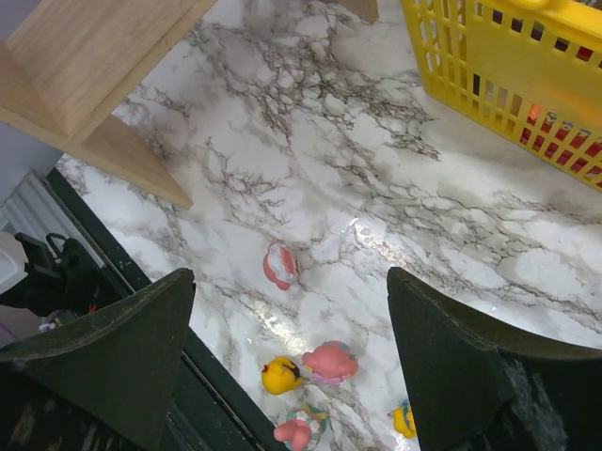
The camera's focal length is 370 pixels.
[INFO] the pink toy at (333, 364) width, estimated: 0.046 m
